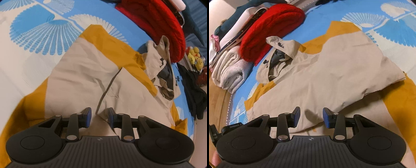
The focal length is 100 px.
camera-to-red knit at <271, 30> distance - 21 inches
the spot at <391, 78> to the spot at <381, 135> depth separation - 3 inches
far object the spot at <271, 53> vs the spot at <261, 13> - The spot at <261, 13>
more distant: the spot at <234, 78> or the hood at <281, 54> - The spot at <234, 78>
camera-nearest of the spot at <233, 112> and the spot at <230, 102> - The spot at <233, 112>
